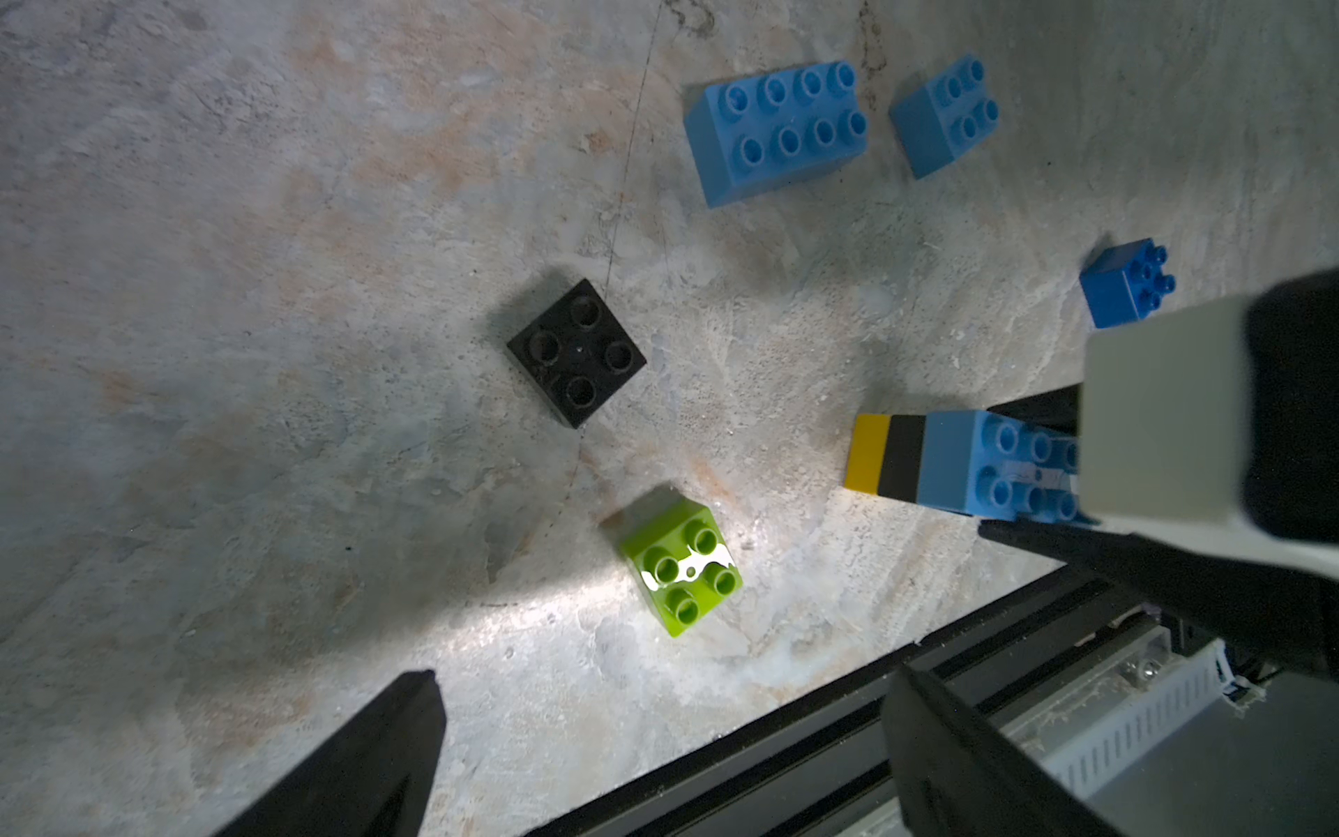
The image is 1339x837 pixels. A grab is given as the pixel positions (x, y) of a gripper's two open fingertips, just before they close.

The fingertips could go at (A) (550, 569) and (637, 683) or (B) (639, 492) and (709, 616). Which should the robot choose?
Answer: B

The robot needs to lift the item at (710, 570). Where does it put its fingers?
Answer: [[612, 604], [733, 520]]

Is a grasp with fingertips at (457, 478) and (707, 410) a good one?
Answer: No

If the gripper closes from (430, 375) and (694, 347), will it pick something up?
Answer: Yes

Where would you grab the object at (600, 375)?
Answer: [[509, 414], [632, 306]]

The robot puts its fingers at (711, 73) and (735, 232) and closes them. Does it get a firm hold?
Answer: Yes

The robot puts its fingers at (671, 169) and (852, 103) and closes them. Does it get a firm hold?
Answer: Yes

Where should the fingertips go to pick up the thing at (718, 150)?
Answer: [[750, 63], [792, 216]]

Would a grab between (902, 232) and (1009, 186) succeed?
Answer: No

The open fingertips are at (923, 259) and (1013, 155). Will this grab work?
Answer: No

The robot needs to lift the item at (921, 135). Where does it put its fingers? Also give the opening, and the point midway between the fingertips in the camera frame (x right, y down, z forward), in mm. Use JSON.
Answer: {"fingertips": [[902, 30], [952, 221]], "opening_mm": 79, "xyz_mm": [120, -125, 210]}

